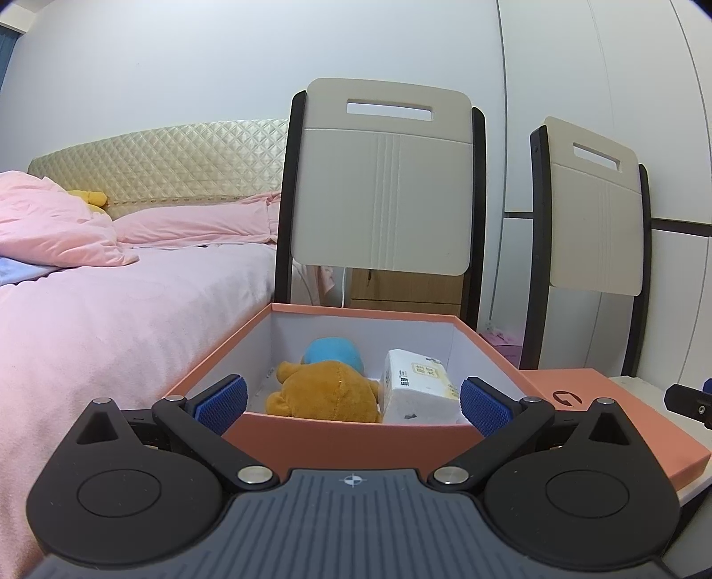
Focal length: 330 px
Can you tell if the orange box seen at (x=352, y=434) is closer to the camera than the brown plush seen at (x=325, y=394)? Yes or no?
yes

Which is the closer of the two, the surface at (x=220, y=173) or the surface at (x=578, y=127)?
the surface at (x=578, y=127)

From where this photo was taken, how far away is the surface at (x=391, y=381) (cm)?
Somewhere near 39.0 centimetres.

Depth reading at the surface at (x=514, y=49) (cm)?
About 110.7 centimetres from the camera.

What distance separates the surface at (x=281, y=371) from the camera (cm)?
Approximately 45.1 centimetres.

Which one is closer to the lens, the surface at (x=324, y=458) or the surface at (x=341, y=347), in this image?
Pretty sure it's the surface at (x=324, y=458).

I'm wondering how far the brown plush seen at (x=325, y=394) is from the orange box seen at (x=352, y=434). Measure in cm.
Roughly 14.3 centimetres in a straight line.

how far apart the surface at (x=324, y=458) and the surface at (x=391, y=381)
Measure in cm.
Around 19.5 centimetres, point to point.

